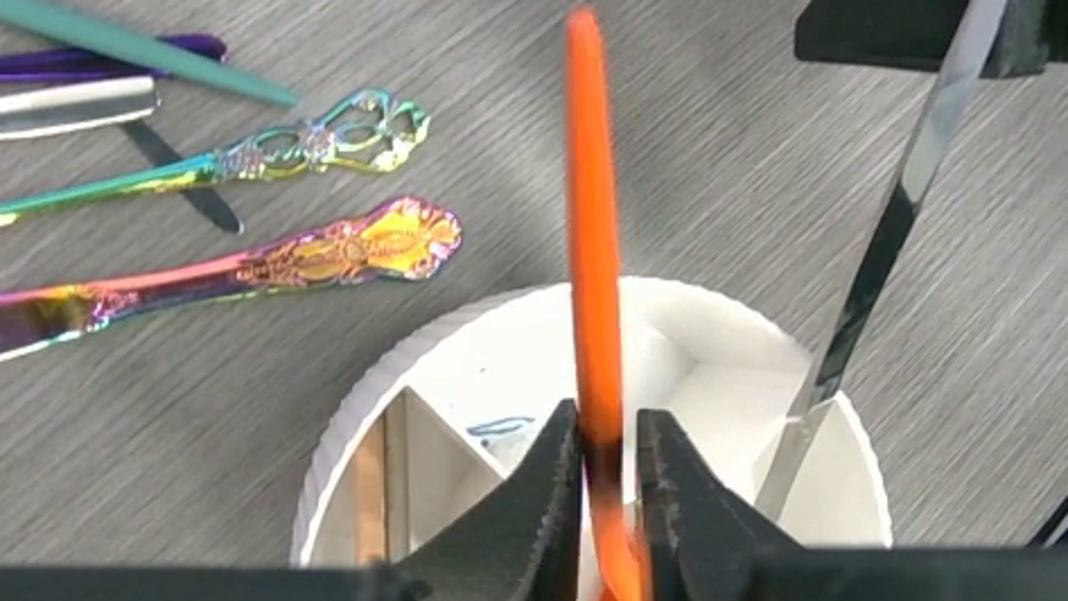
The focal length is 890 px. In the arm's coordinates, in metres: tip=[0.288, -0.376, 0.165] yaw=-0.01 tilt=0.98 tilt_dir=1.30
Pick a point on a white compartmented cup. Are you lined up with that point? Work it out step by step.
White compartmented cup: at (502, 364)
Where the gripper would land, going straight down: (469, 396)
Error right in the image ≈ 0.010 m
Error up in the image ≈ 0.009 m
Image right, in the arm's axes = (cos(yaw), sin(yaw)) = (cos(-0.01), sin(-0.01)) = (1.000, -0.010)
Image up, in the arm's axes = (-sin(yaw), cos(yaw)) = (0.010, 1.000)
Move = error right × image right + error up × image up = 0.010 × (1.000, -0.010) + 0.009 × (0.010, 1.000) = (0.010, 0.009) m
Target = tip + move = (0.288, -0.376) + (0.010, 0.009) = (0.298, -0.367) m
Distance to move = √(0.010² + 0.009²) = 0.013 m
Lined up (within 0.02 m)? 0.013 < 0.02, so yes
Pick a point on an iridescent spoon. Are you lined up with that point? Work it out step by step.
Iridescent spoon: at (405, 240)
Where the gripper would land, going straight down: (469, 396)
Error right in the image ≈ -0.017 m
Error up in the image ≈ 0.048 m
Image right, in the arm's axes = (cos(yaw), sin(yaw)) = (cos(-0.01), sin(-0.01)) = (1.000, -0.010)
Image up, in the arm's axes = (-sin(yaw), cos(yaw)) = (0.010, 1.000)
Move = error right × image right + error up × image up = -0.017 × (1.000, -0.010) + 0.048 × (0.010, 1.000) = (-0.017, 0.048) m
Target = tip + move = (0.288, -0.376) + (-0.017, 0.048) = (0.271, -0.328) m
Distance to move = √((-0.017)² + 0.048²) = 0.051 m
Lined up (within 0.02 m)? 0.051 ≥ 0.02, so no
